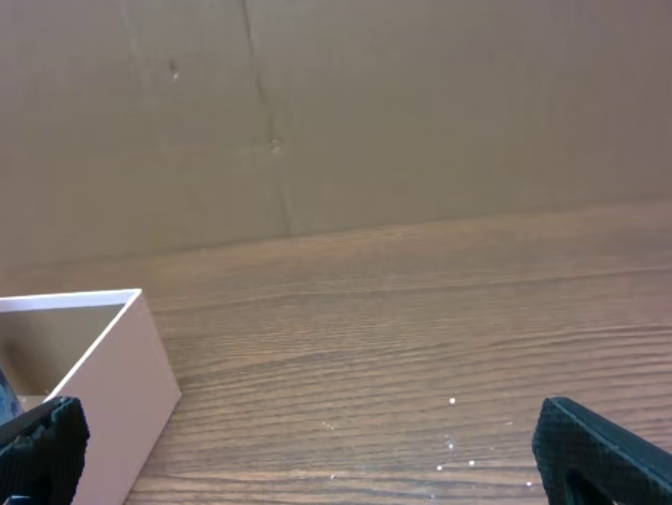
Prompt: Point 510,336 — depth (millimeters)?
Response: 402 mm.

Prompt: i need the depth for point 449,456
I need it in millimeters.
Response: 304 mm.

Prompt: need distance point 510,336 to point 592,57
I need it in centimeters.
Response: 34.2 cm.

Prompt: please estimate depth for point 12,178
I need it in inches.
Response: 24.3 in.

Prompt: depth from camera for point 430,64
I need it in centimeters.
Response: 54.3 cm.

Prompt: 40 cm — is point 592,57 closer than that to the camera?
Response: No.

